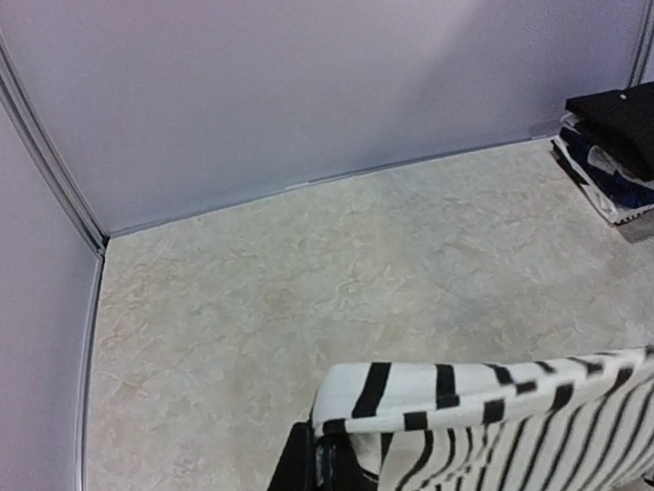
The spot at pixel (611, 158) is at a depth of 19.1 inches.
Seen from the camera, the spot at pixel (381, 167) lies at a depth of 27.1 inches.
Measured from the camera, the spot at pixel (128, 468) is 14.2 inches away.
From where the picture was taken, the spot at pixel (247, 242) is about 23.0 inches away.
